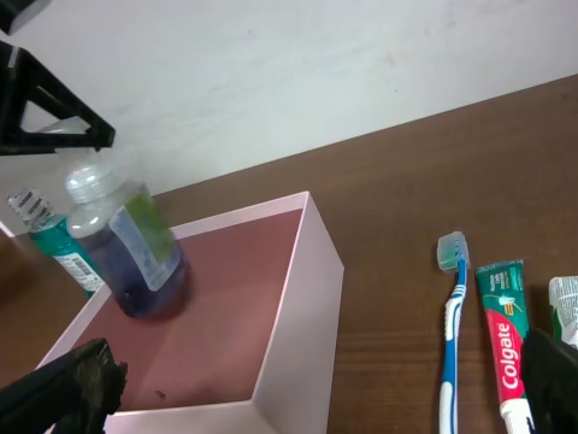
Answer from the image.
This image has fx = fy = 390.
If a wipe transition reveals the image starting from the right edge, is the gripper revealed before or after the bottle near 116,224?
a: after b: before
Answer: b
Seen from the camera, does reaching the bottle near 116,224 from its right put the hand between the blue toothbrush near 453,247 and the bottle near 116,224?
a: yes b: no
Answer: a
To get the blue toothbrush near 453,247 more centred, should the arm rotate the camera a bit left?
a: yes b: no
Answer: b
